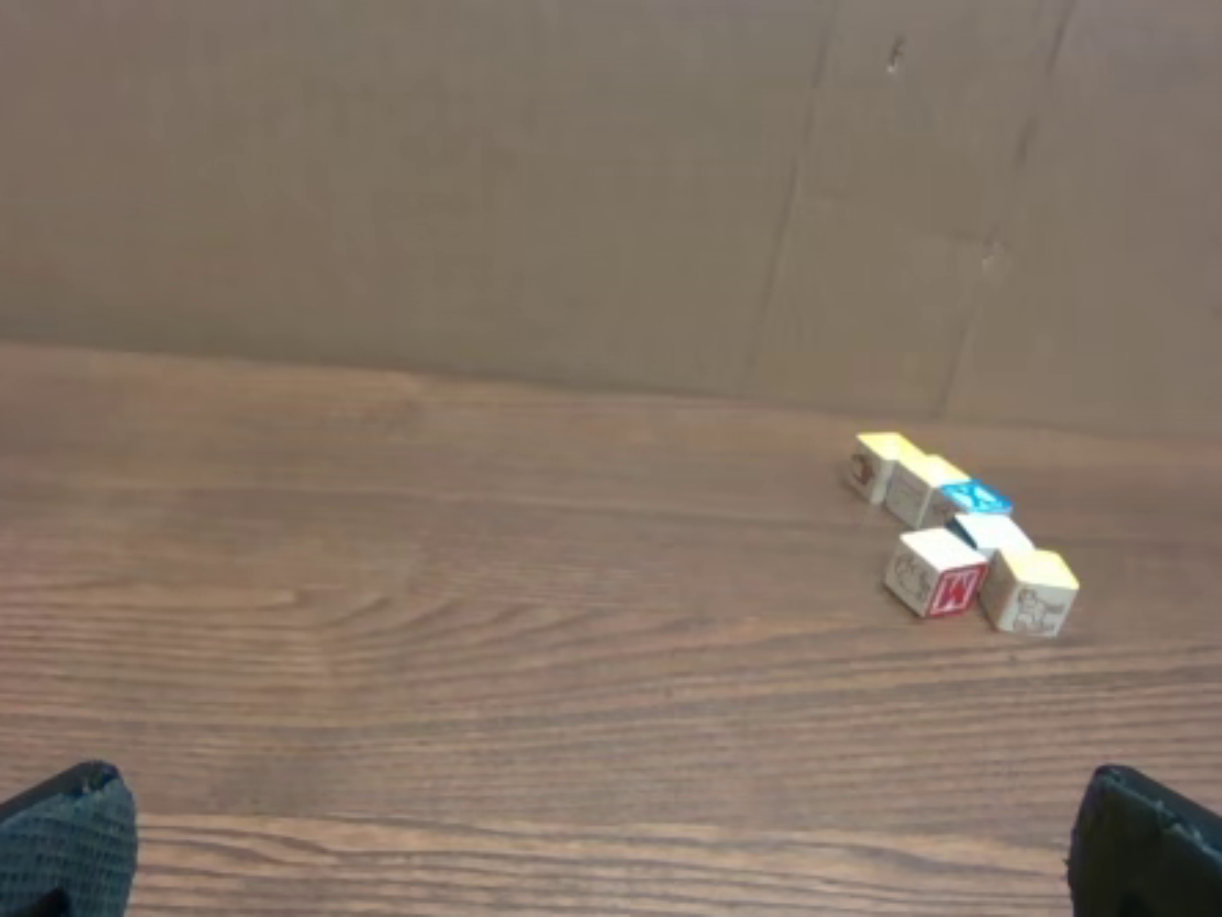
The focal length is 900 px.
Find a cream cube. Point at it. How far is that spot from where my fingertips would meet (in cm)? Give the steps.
Where the fingertips would meet: at (580, 814), depth: about 9.5 cm
Cream cube: at (1030, 590), depth: about 41.3 cm
Ahead = object depth - fingertip depth = 41.3 - 9.5 = 31.8 cm
Right of the fingertips: about 20.6 cm
Down from the fingertips: about 0.9 cm
Total distance = sqrt(ahead^2 + right^2 + down^2) = sqrt(31.8^2 + 20.6^2 + 0.9^2) = 37.9 cm
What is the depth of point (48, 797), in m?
0.08
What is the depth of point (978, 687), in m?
0.39
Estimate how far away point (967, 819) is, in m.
0.32
